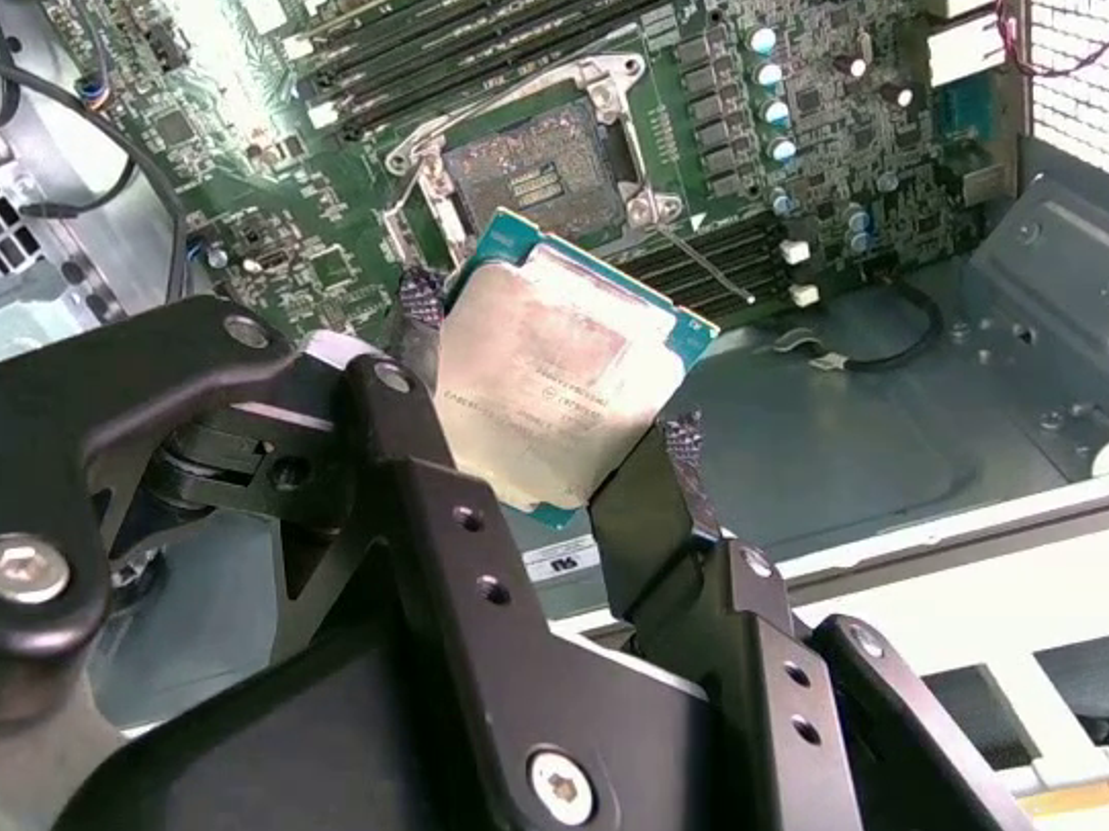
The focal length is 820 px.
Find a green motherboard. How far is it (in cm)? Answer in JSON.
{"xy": [342, 115], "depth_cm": 29.6}
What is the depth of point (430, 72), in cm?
29.4
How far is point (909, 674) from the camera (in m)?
0.109
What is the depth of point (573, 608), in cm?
25.9
